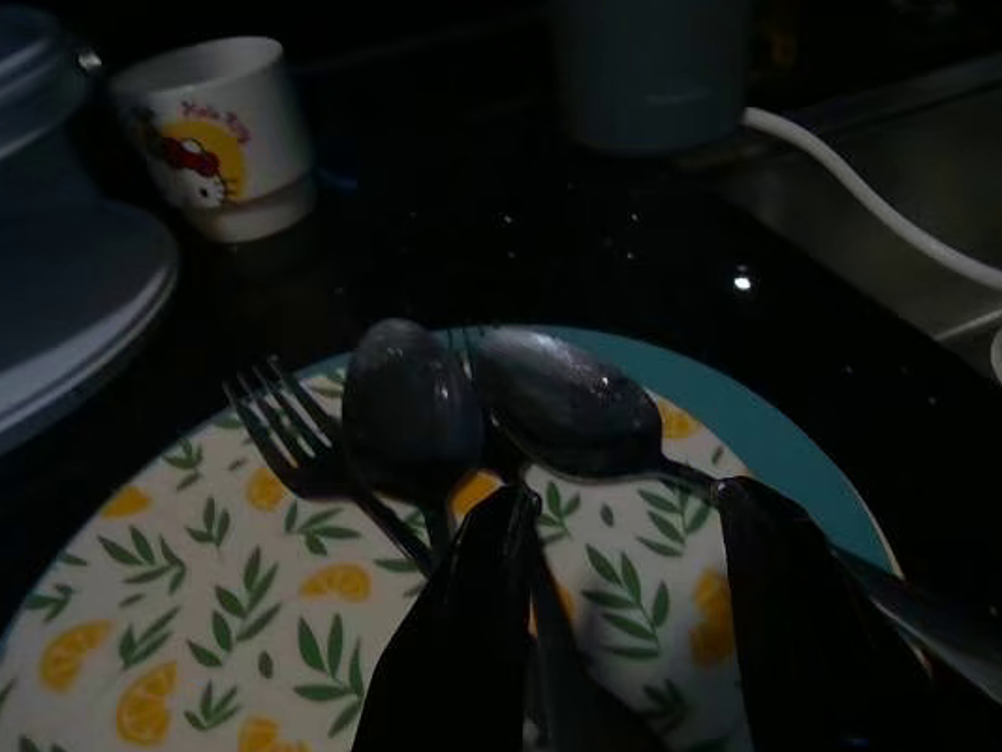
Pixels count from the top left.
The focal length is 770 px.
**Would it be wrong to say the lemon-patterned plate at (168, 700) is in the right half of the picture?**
yes

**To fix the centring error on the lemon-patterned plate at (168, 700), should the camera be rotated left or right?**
left

